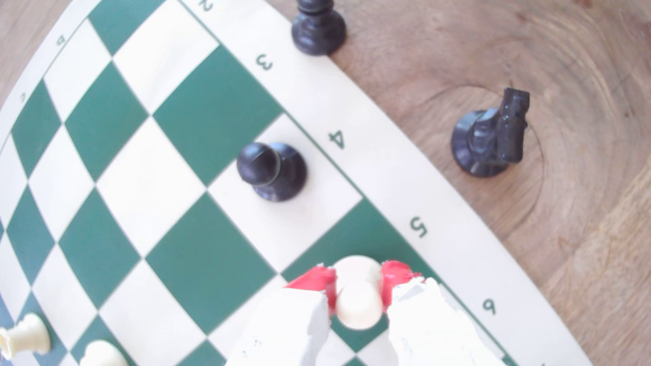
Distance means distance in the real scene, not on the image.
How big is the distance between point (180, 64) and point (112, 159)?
45 millimetres

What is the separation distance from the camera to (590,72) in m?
0.124

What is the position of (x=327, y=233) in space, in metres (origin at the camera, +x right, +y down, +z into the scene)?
(-0.004, 0.013, 0.130)

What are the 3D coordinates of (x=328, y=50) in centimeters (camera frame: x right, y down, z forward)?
(-0.4, -4.6, 12.9)

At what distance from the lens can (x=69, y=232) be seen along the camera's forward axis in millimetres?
138

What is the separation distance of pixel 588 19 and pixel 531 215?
0.086 metres

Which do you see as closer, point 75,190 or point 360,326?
point 360,326

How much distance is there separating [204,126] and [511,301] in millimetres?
118

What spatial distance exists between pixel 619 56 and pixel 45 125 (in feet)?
0.825

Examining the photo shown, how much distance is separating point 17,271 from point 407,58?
205mm

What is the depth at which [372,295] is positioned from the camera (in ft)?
0.345

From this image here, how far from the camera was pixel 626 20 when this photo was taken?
12.3 cm

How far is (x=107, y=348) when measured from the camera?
131mm

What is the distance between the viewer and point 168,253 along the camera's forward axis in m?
0.134

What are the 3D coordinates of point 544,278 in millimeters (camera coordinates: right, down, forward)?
(69, 30, 124)

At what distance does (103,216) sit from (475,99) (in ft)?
0.465

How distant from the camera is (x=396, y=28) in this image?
13.1 cm

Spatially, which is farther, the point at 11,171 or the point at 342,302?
the point at 11,171

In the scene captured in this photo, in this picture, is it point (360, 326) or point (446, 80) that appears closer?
point (360, 326)

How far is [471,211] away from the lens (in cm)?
12.6

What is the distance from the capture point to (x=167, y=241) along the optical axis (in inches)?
5.28
